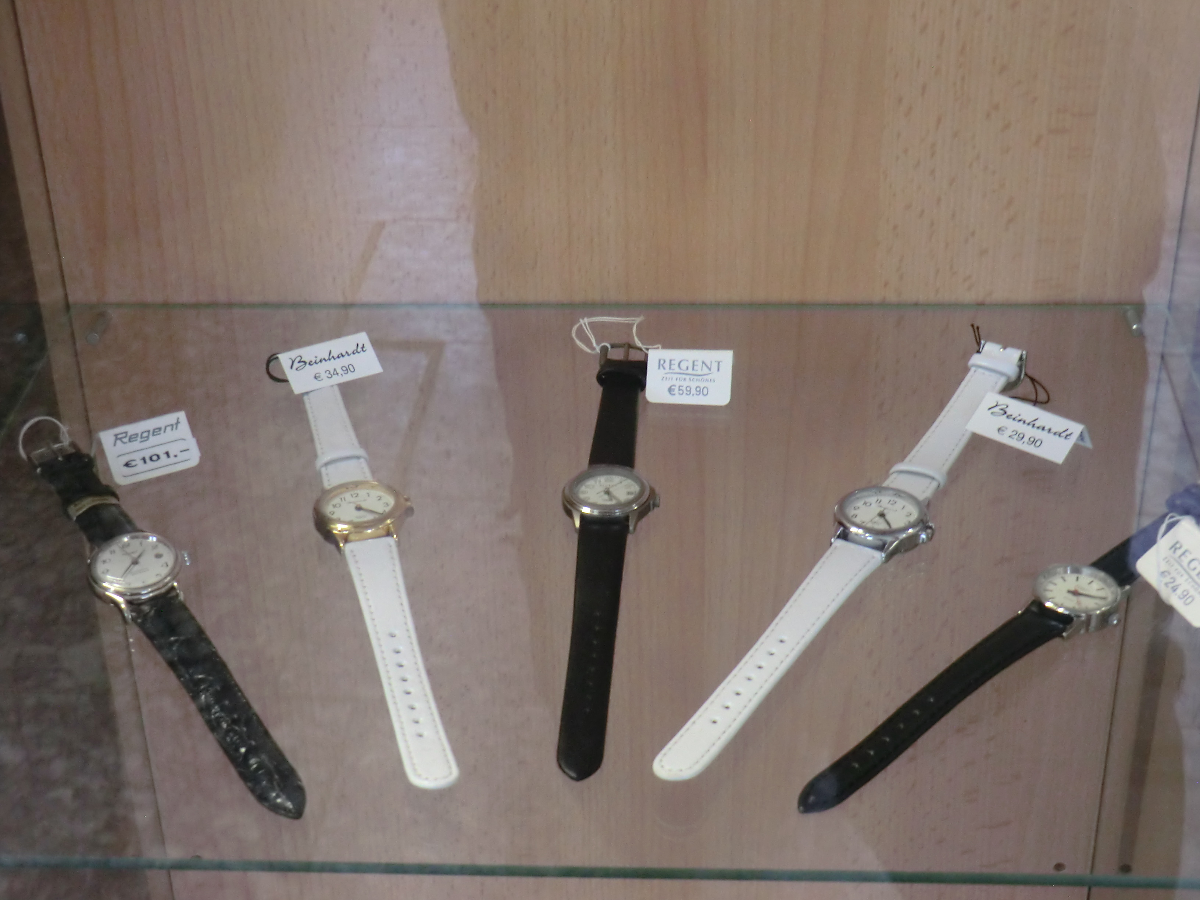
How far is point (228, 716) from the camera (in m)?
0.46
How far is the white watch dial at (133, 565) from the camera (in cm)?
54.3
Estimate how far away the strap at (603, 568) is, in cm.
55.9
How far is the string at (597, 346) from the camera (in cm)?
62.9
